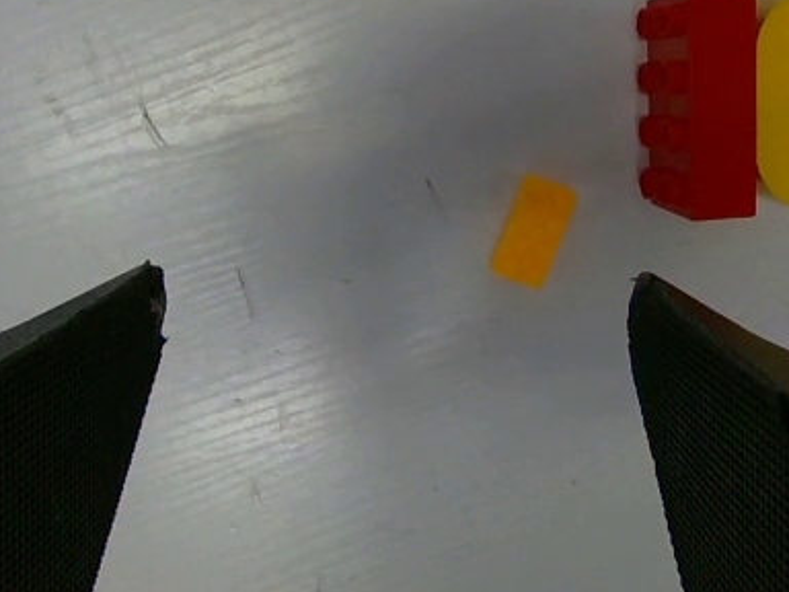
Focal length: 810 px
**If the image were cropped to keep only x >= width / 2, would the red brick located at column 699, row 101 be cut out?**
No

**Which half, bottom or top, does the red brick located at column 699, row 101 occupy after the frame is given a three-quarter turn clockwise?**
Top

